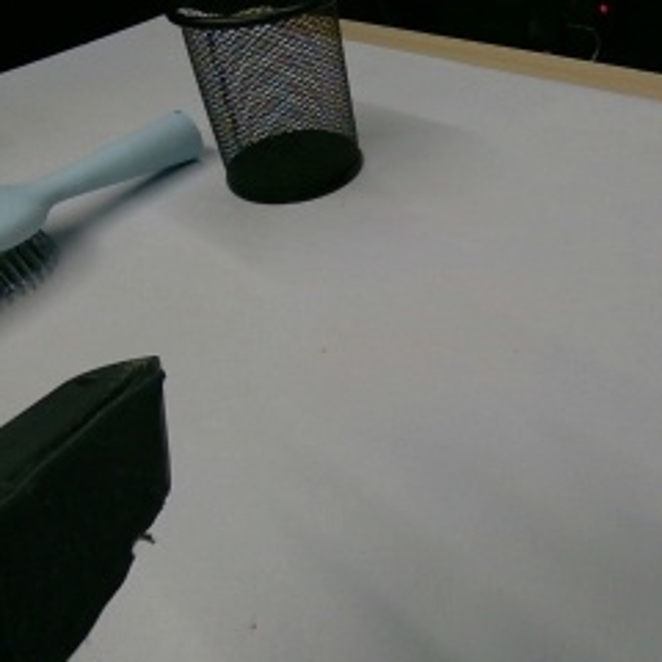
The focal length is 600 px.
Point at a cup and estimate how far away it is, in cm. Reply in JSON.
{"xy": [263, 48], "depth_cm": 28.0}
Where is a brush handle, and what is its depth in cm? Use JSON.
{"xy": [161, 144], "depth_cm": 36.3}
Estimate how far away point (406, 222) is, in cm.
30.9
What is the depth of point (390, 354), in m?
0.241
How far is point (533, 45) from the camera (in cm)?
144.5
